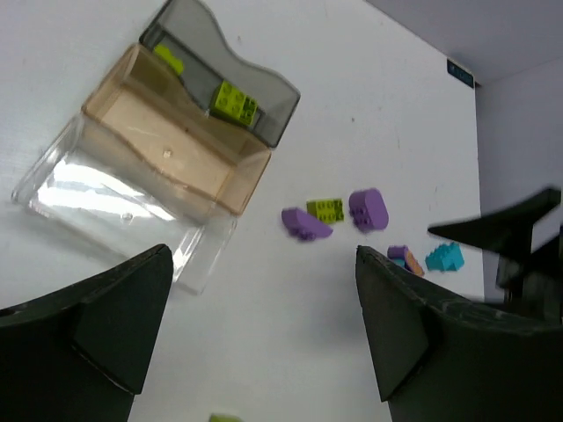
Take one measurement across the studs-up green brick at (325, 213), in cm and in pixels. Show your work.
True span ≈ 3.0 cm
Edges: (324, 199), (326, 222)
Span in the image = √((326 - 324)² + (222 - 199)²) = 23 px
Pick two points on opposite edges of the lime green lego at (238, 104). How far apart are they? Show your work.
True span ≈ 5.1 cm
Edges: (214, 94), (255, 111)
Span in the image = √((255 - 214)² + (111 - 94)²) = 44 px
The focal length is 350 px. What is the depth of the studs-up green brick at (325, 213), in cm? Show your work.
Distance from the camera = focal length × true span / span in the image = 350 × 3.0 / 23 = 45.7 cm
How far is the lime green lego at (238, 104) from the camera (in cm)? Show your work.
Distance from the camera = focal length × true span / span in the image = 350 × 5.1 / 44 = 40.6 cm
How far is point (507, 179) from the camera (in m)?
0.746
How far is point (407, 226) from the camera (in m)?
0.583
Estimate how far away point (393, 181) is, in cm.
57.3
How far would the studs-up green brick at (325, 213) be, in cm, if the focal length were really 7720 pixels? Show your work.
Distance from the camera = focal length × true span / span in the image = 7720 × 3.0 / 23 = 1007.0 cm
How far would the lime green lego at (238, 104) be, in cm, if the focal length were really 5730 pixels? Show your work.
Distance from the camera = focal length × true span / span in the image = 5730 × 5.1 / 44 = 664.2 cm
